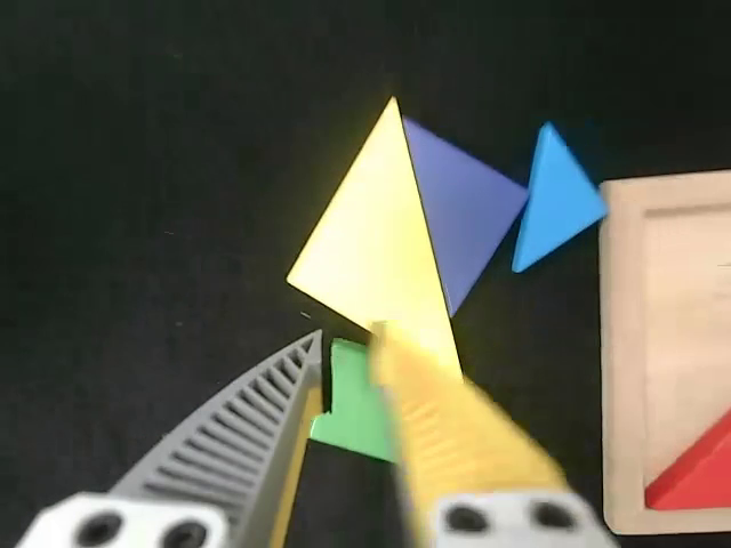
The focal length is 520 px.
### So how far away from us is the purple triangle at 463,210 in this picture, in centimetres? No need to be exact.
17 centimetres

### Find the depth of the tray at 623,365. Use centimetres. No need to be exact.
17 centimetres

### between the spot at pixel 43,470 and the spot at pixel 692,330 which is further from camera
The spot at pixel 43,470

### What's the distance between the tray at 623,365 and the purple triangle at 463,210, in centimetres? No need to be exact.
7 centimetres

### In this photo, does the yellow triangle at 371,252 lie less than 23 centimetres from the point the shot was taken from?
Yep

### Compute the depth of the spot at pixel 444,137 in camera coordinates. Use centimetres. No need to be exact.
17 centimetres

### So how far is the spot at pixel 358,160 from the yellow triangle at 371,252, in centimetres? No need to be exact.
3 centimetres

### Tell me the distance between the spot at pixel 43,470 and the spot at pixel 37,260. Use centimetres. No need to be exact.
8 centimetres

